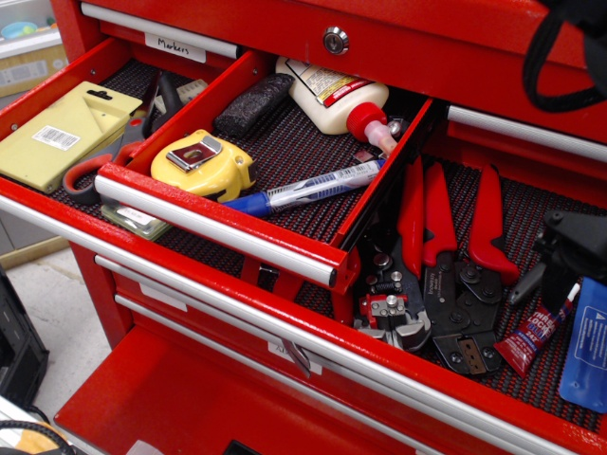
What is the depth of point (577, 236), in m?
0.300
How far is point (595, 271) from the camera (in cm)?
31.0
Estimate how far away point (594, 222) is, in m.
0.304
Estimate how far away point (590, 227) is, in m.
0.303
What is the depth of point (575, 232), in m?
0.302
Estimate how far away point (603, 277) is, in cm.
30.9
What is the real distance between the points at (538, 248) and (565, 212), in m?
0.027
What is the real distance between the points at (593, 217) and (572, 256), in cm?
2.4
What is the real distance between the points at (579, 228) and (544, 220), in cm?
1.7
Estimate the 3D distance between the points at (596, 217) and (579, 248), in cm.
2.0
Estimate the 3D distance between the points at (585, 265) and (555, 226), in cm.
2.9
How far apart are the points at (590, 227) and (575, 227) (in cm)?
0.8
